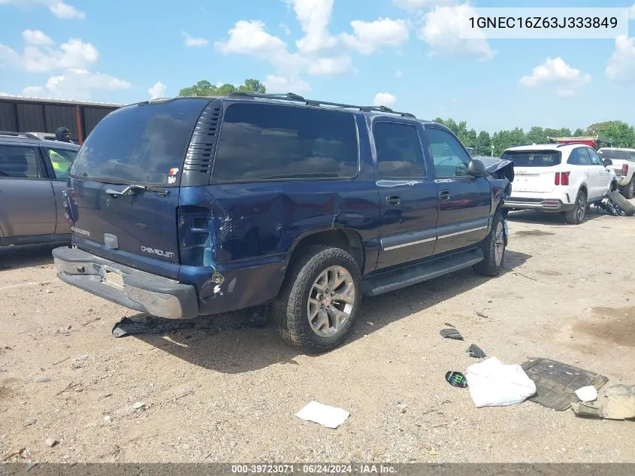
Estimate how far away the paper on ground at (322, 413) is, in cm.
304.1
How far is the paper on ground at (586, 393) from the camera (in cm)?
328.5
